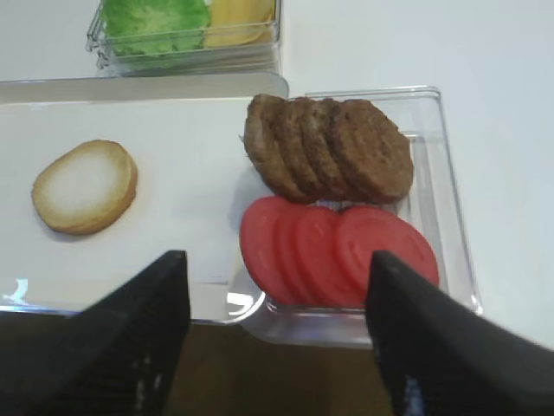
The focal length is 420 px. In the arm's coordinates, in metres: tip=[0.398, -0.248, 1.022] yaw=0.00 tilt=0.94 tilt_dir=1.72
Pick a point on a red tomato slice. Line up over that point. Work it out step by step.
Red tomato slice: at (314, 230)
Going straight down, the gripper lands at: (337, 382)
Offset right in the picture ≈ -0.005 m
Offset up in the picture ≈ 0.092 m
Picture right, in the arm's axes = (cos(yaw), sin(yaw)) = (cos(0.00), sin(0.00)) = (1.000, 0.000)
Picture up, in the arm's axes = (-sin(yaw), cos(yaw)) = (0.000, 1.000)
Move = offset right × picture right + offset up × picture up = -0.005 × (1.000, 0.000) + 0.092 × (0.000, 1.000) = (-0.005, 0.092) m
Target = tip + move = (0.398, -0.248) + (-0.005, 0.092) = (0.393, -0.156) m
Length of the move = √((-0.005)² + 0.092²) = 0.092 m
Lined up before the move (within 0.02 m)? 0.092 ≥ 0.02, so no
